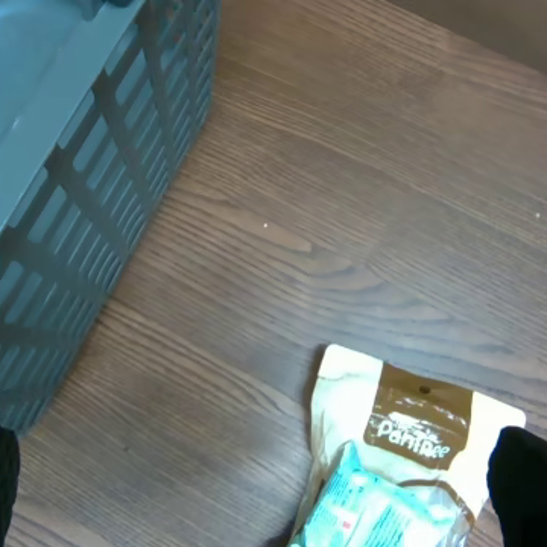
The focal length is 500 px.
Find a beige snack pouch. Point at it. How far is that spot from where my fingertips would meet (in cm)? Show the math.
Where the fingertips would meet: at (243, 449), depth ≈ 9.5 cm
Beige snack pouch: at (417, 427), depth ≈ 35.4 cm
Forward = object depth − fingertip depth = 35.4 − 9.5 = 25.9 cm
Right of the fingertips ≈ 12.3 cm
Down from the fingertips ≈ 7.6 cm
Total distance = √(forward² + right² + down²) = √(25.9² + 12.3² + 7.6²) = 29.7 cm
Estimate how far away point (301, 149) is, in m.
0.442
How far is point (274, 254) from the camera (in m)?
0.422
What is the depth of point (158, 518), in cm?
37.8
